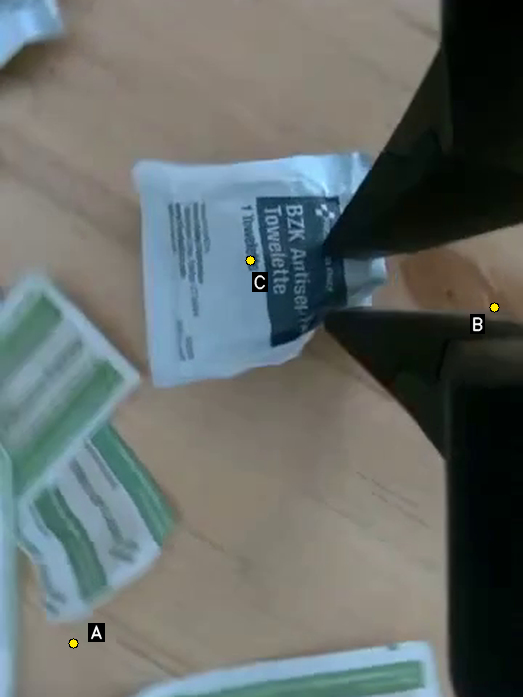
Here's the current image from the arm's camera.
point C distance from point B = 6 cm
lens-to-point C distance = 9 cm
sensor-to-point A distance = 10 cm
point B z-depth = 10 cm
